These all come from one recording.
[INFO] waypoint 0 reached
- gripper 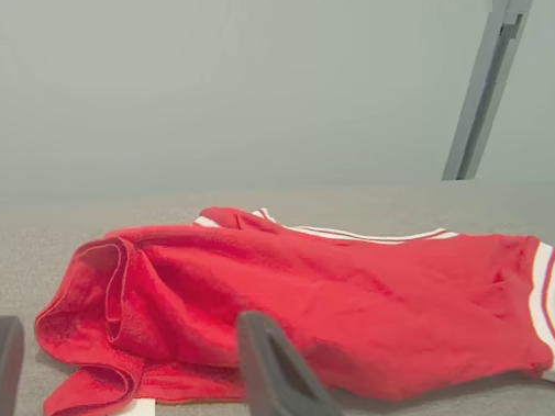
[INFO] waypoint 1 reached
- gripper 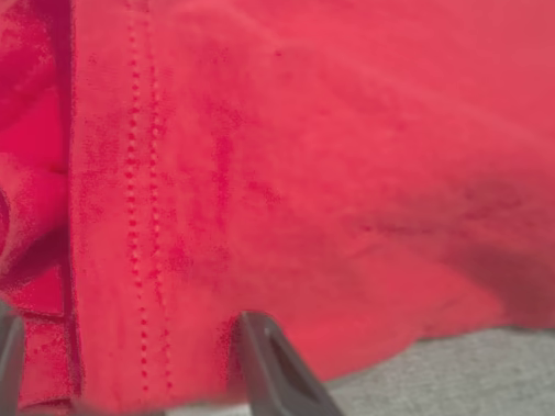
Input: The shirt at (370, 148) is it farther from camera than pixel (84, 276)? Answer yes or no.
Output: yes
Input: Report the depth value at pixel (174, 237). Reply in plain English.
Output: It's about 100 millimeters away.
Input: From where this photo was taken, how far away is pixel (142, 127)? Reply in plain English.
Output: Maybe 100 millimeters.
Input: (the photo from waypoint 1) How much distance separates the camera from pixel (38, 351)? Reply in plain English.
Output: Depth: 98 millimeters.
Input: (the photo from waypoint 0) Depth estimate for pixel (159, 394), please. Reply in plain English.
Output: Estimated at 275 millimeters.
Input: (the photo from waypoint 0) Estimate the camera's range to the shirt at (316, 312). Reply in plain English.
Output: I'd say 297 millimeters.
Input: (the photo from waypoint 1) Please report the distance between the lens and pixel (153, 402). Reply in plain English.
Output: It's about 91 millimeters away.
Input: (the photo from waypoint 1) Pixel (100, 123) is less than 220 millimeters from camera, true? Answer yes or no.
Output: yes
